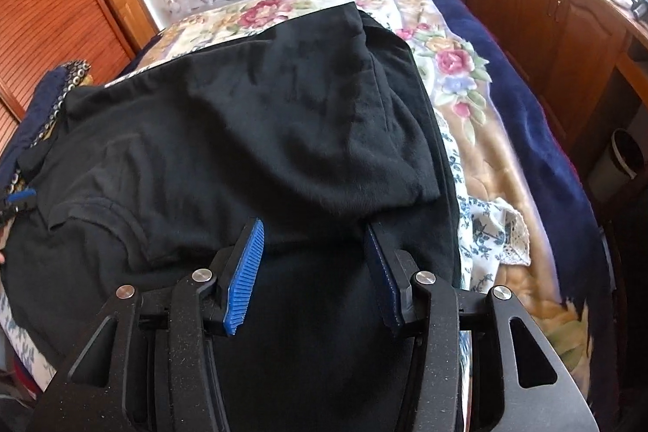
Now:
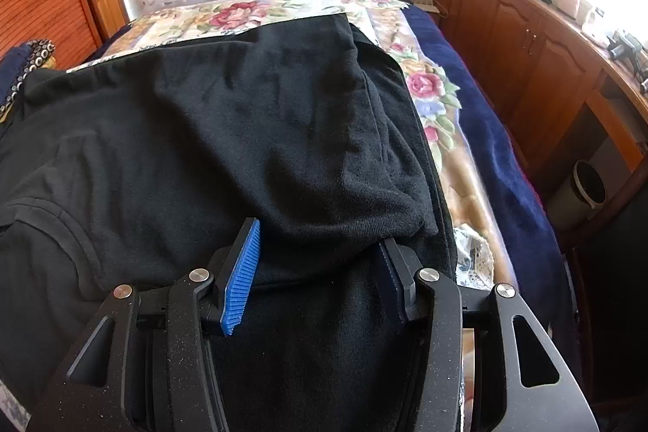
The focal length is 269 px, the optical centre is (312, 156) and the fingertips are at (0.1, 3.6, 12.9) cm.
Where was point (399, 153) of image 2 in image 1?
[402, 123]
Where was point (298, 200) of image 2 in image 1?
[310, 166]
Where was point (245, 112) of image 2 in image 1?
[267, 100]
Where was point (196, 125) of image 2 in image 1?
[224, 116]
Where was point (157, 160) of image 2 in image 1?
[194, 149]
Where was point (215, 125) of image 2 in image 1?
[241, 114]
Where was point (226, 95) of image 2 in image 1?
[250, 88]
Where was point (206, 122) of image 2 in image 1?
[233, 112]
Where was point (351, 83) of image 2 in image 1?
[359, 64]
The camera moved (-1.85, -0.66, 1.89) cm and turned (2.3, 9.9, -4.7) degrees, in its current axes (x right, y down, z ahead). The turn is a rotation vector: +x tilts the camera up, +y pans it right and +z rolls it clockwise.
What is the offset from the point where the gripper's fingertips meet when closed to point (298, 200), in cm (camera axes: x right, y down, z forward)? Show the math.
In image 1: (310, 166)
Lens distortion: small
Corrected for the turn = (310, 166) rotated by (-2.3, -9.9, 4.7) degrees = (262, 175)
Disparity in x = 262 − 298 = -36 px
Pixels from centre = 262 − 312 = -50 px
Depth = (focal length × move right − pixels from centre × move ahead) ÷ disparity = (269 × (-1.85) − (-50) × 1.89) ÷ (-36) = (-497.65 − (-94.5)) ÷ (-36) = -403.15 ÷ (-36) = 11.2 cm
Right of the camera = (x − centre x) × depth ÷ focal length = (298 − 312) × 11.2 ÷ 269 = -0.6 cm
Down from the camera = (y − centre y) × depth ÷ focal length = (200 − 156) × 11.2 ÷ 269 = 1.8 cm
Offset = (right, down, depth) − fingertips = (-0.6, 1.8, 11.2) − (0.1, 3.6, 12.9) = (-0.7, -1.8, -1.7) cm
If I closed now, would that point be between the fingertips? no
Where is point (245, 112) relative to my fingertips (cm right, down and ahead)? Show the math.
In image 1: (267, 100)
Lens distortion: too large to triangulate
Depth ≈ 16.3 cm
Right of the camera = (x − centre x) × depth ÷ focal length = (245 − 312) × 16.3 ÷ 269 = -4.1 cm
Down from the camera = (y − centre y) × depth ÷ focal length = (112 − 156) × 16.3 ÷ 269 = -2.7 cm
Offset = (right, down, depth) − fingertips = (-4.1, -2.7, 16.3) − (0.1, 3.6, 12.9) = (-4.2, -6.3, 3.4) cm
If I closed now, would that point be between the fingertips? no
